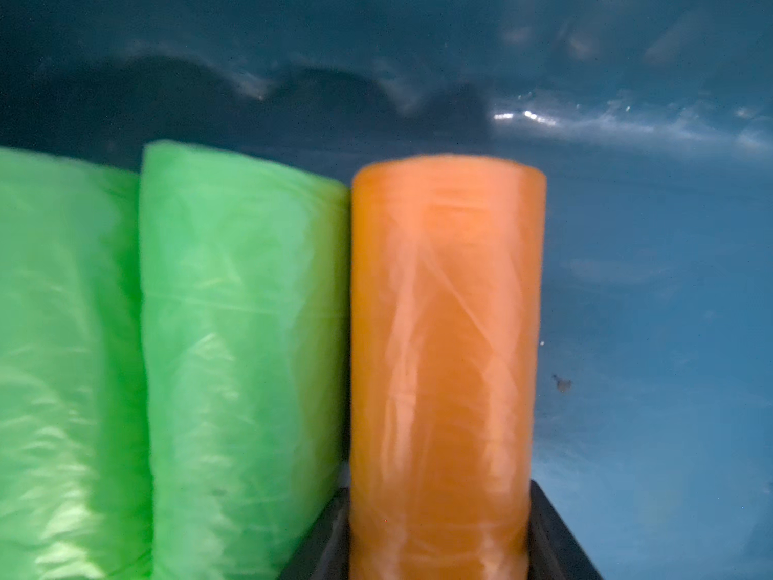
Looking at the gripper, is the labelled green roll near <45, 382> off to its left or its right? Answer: left
